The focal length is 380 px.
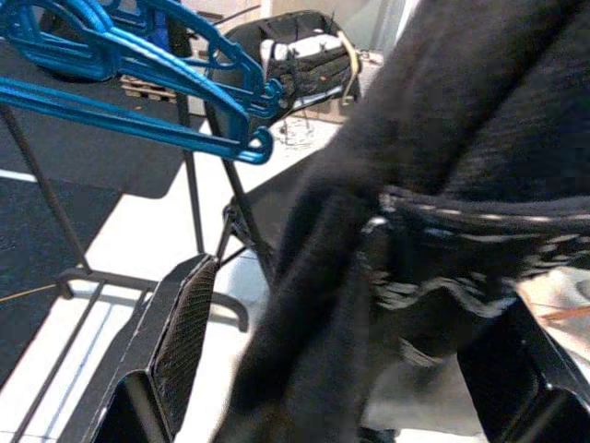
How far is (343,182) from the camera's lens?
0.074 m

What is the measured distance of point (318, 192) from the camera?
0.076 meters

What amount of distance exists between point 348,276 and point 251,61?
0.336 meters

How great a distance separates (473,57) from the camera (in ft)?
0.216

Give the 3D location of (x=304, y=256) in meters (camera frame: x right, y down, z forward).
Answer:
(0.002, 0.007, 0.075)

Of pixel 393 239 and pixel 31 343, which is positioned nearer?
pixel 393 239

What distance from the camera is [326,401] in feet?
0.240

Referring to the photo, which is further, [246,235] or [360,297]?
[246,235]

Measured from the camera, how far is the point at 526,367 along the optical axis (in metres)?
0.068

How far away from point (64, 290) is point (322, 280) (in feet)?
3.321

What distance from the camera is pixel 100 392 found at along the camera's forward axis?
64 mm

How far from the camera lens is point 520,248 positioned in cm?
6.1

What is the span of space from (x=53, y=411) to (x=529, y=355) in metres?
0.972

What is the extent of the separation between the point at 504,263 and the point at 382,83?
4.1 centimetres

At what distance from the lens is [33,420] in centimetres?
75.9

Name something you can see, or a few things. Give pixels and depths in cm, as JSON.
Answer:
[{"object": "cloth", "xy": [388, 239], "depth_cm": 7.1}]

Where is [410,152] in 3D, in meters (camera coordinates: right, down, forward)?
(0.022, -0.013, 0.071)

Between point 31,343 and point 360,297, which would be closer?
point 360,297
